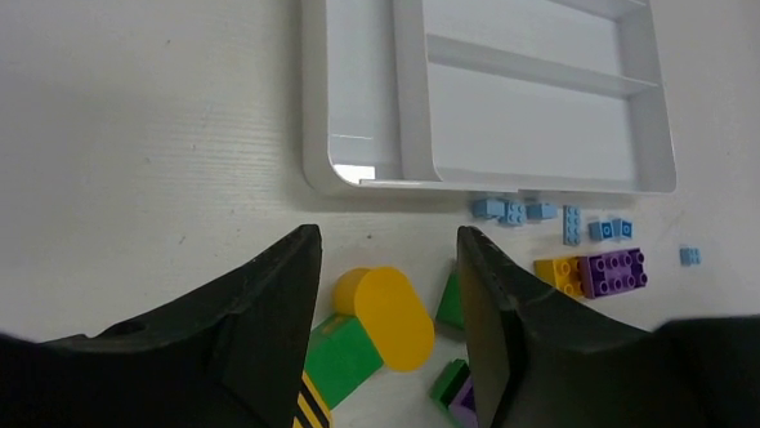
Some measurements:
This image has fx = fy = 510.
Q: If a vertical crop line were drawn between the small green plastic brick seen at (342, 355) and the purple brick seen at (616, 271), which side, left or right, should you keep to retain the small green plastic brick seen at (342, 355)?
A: Left.
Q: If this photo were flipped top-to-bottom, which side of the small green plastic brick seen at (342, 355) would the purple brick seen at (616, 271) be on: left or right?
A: Right.
